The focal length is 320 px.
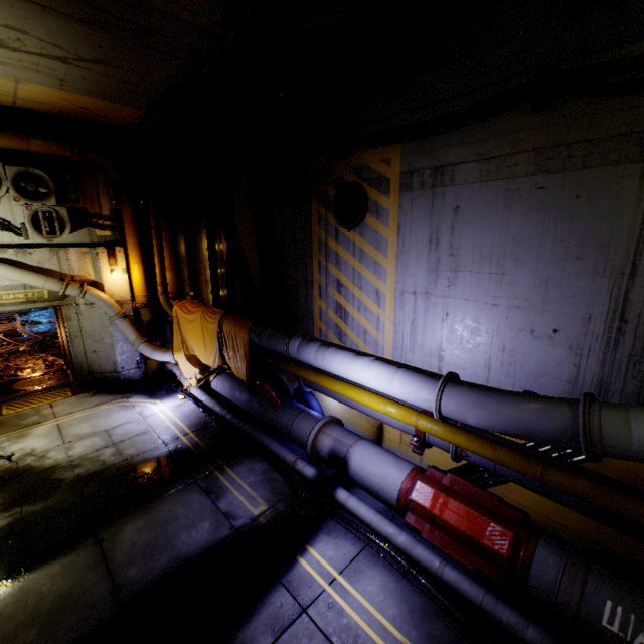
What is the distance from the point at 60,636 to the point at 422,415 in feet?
15.9

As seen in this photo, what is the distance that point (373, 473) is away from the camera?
198 inches

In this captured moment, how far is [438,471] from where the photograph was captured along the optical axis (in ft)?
15.4

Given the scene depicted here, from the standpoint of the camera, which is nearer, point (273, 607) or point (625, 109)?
point (625, 109)

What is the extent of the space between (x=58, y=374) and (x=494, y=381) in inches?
484

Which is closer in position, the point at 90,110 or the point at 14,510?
the point at 14,510

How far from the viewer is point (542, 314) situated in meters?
4.08

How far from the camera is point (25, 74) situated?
19.4ft

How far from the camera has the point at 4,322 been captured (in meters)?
16.5

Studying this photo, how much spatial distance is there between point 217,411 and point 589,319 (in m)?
7.24

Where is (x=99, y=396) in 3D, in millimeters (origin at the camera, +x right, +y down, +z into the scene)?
(-6203, 2086, 8961)

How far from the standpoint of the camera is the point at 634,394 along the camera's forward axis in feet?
11.8

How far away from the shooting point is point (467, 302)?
15.5 ft

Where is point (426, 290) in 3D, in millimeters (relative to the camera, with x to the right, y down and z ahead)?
(1669, -508, 5160)

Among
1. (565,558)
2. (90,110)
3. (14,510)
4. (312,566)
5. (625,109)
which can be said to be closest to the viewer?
(625,109)

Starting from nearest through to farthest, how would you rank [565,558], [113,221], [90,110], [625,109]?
[625,109] → [565,558] → [90,110] → [113,221]

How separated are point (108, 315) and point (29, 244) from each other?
245 cm

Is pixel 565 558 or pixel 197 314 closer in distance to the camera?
pixel 565 558

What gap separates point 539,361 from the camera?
165 inches

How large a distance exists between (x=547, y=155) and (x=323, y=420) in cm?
513

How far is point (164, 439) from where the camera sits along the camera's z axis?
701 centimetres

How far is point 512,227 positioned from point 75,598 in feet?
23.3

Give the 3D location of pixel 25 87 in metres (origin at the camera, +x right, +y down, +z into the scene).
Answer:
(-5.86, -4.64, 6.36)
